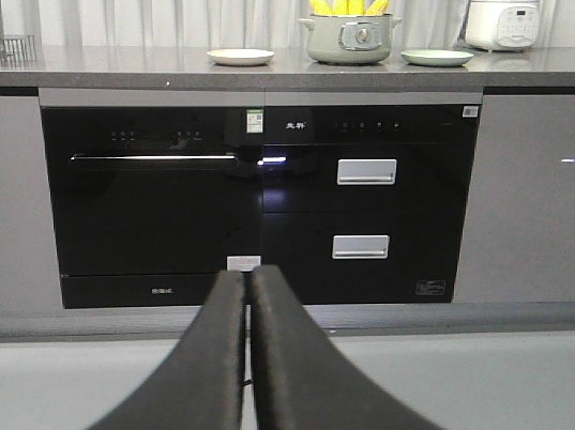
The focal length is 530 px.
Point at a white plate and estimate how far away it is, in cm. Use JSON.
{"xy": [241, 56], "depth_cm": 160.0}
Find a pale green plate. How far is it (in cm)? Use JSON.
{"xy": [436, 58], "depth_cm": 145.4}
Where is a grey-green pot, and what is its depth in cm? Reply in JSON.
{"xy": [350, 41], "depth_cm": 144.8}
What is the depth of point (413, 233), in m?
1.564
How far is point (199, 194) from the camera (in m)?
1.486
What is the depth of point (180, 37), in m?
1.977
